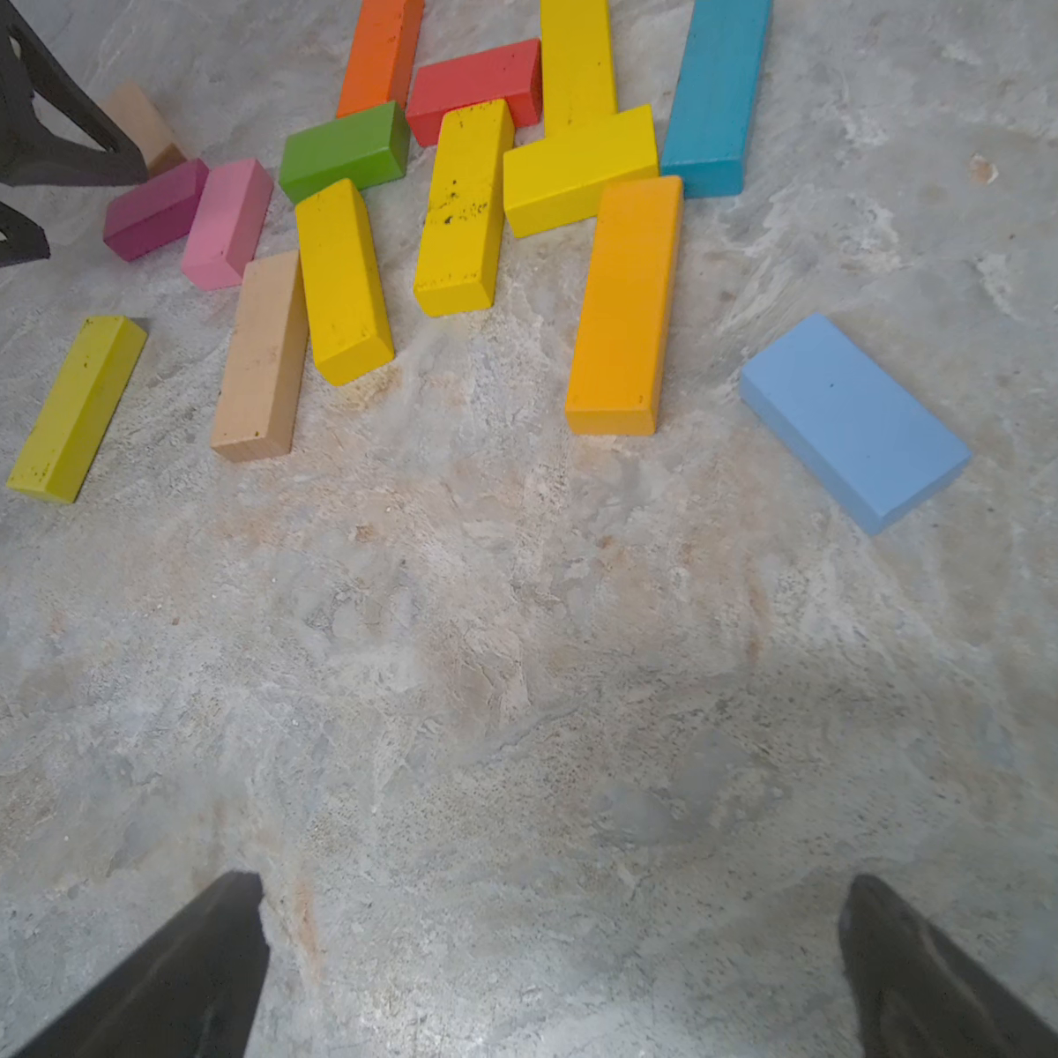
Q1. Does the lime block at (77, 409) surpass 20 mm in width? Yes or no?
A1. yes

Q2. The long amber block at (628, 303) is bigger or the light blue block at (854, 421) is bigger?
A2. long amber block

Q3. Estimate how far from the lens the lime block at (77, 409) is. (in millimeters)
A3. 281

Q4. To pick up the long amber block at (628, 303), how wide is it across in millimeters?
A4. 30

Q5. The lime block at (77, 409): how long in millimeters?
A5. 92

Q6. Of the long amber block at (628, 303) and the light blue block at (854, 421), which one is farther from the camera?
A6. long amber block

